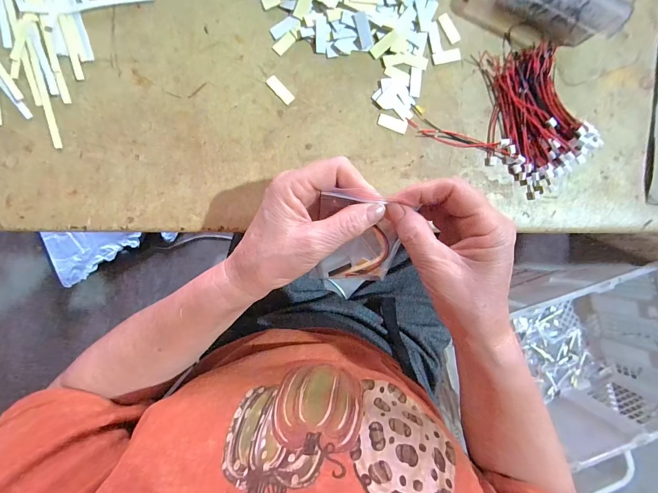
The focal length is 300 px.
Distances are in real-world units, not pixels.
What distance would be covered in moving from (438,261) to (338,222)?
0.233 feet

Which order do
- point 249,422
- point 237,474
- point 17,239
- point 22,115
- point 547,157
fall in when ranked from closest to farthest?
point 237,474
point 249,422
point 22,115
point 547,157
point 17,239

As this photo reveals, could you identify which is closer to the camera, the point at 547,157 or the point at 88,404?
the point at 88,404

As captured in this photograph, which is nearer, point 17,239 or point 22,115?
point 22,115

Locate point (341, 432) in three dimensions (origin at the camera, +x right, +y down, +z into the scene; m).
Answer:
(0.010, 0.148, 0.242)

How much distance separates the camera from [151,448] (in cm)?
20.1

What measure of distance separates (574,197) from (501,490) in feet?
0.949

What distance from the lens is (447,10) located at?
0.975 feet

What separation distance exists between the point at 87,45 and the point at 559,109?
439 millimetres

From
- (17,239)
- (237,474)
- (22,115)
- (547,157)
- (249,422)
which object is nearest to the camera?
(237,474)

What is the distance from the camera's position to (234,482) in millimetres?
192

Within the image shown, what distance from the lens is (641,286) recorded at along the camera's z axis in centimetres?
67.5

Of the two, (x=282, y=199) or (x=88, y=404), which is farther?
(x=88, y=404)

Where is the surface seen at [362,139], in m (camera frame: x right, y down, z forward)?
(0.032, -0.103, 0.292)

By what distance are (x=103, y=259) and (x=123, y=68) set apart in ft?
2.789

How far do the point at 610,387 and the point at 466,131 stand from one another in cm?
92.4

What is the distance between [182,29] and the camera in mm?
271

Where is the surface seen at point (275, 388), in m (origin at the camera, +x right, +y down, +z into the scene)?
(-0.045, 0.120, 0.257)

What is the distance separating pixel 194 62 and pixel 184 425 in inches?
11.79

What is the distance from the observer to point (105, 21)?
0.860 feet

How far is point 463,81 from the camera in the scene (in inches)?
11.88

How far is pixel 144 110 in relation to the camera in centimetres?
26.7

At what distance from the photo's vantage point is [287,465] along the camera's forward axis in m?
0.208
